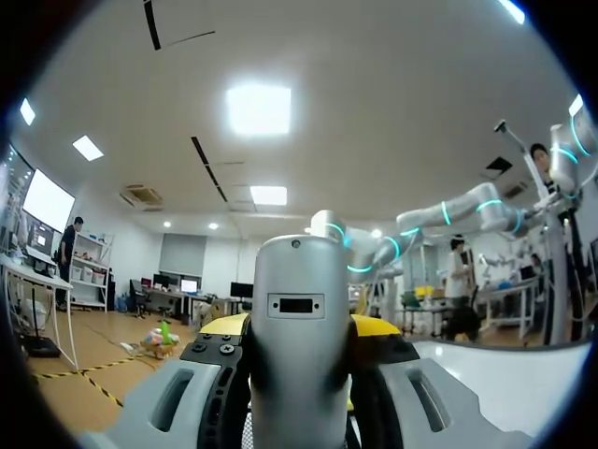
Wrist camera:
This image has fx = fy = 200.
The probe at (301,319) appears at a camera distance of 8 cm.
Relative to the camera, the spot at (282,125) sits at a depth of 187 cm.
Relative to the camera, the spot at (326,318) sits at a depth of 8 cm.
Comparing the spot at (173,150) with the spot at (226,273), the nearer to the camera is the spot at (173,150).
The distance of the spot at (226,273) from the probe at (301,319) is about 502 cm.
